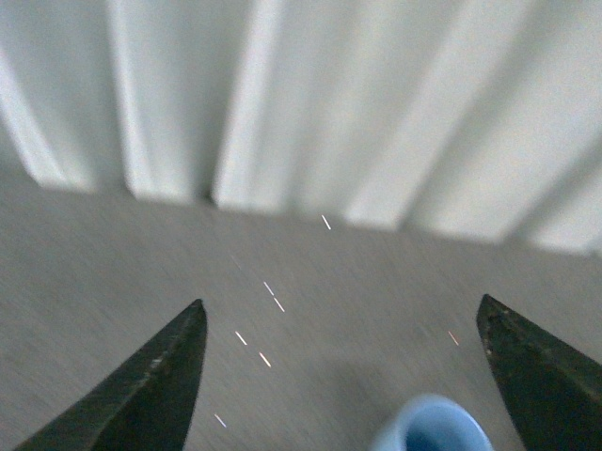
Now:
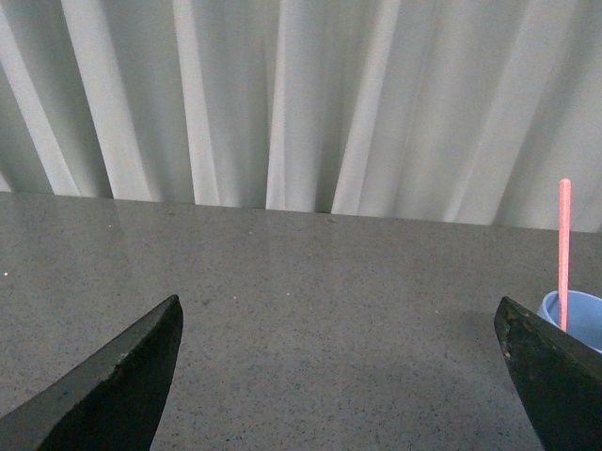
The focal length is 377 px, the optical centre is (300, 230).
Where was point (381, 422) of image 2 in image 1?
out of view
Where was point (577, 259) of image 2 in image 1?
hidden
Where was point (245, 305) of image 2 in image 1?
hidden
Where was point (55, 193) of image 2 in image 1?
out of view
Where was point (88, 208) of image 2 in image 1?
out of view
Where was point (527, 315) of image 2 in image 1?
on the gripper
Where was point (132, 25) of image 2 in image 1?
out of view
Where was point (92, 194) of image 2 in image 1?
out of view
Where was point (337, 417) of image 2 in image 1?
out of view
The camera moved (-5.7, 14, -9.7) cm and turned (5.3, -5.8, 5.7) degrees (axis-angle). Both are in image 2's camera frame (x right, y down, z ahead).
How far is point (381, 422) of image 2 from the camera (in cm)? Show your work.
In image 1: out of view, so can't triangulate
Depth by eye ~ 34.7 cm
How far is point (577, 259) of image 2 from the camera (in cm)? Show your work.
In image 1: hidden, so can't triangulate
Depth by eye ~ 58.2 cm
